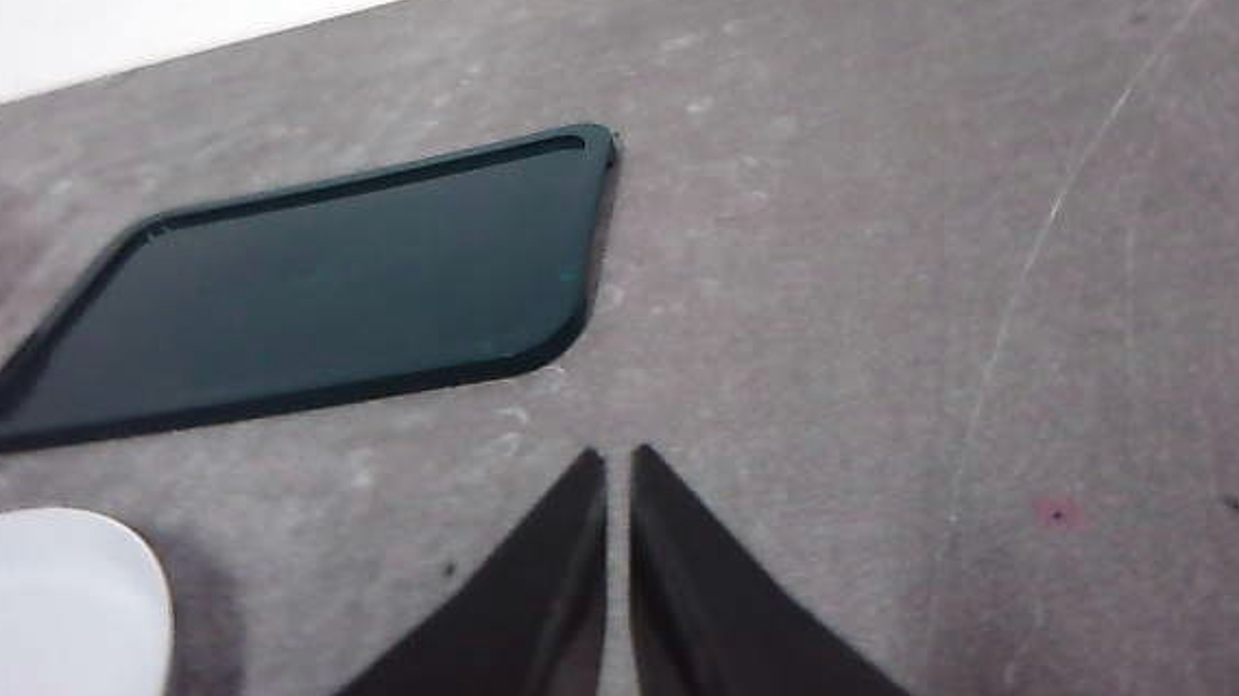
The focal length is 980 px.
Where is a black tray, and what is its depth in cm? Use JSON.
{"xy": [313, 291], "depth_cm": 41.7}
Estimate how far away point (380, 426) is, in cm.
33.7
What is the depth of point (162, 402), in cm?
37.1
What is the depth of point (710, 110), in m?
0.455
